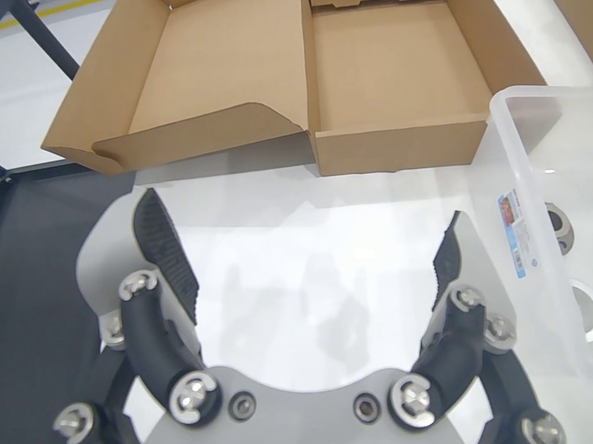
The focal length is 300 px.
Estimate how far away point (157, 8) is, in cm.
38.7
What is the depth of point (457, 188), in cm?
27.6
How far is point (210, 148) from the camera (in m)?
0.26
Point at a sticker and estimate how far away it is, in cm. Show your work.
Location: (518, 236)
Edges: (506, 194), (526, 265)
Size in pixels = √((526 - 506)² + (265 - 194)²) = 74 px
True size ≈ 4.8 cm
Depth = focal length × true size / size in pixels = 300 × 4.8 / 74 = 19.5 cm
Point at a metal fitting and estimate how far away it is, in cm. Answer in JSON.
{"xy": [74, 421], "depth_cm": 6.8}
